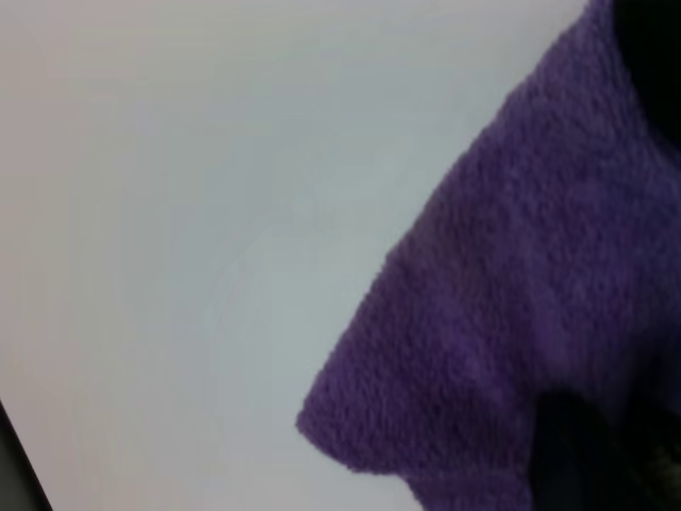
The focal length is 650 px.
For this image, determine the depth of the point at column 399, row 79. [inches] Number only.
5.5
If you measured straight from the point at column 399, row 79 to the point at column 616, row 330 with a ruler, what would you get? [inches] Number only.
2.7
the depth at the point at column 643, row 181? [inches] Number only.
4.6
